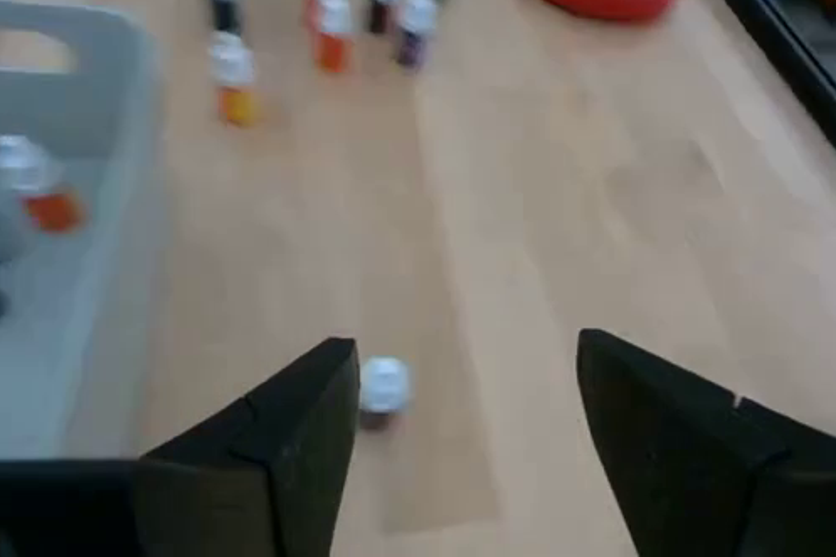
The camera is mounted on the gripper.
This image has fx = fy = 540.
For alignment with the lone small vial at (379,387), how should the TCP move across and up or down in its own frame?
Left by 24 millimetres; down by 50 millimetres
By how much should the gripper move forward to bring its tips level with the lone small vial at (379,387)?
Roughly 63 millimetres
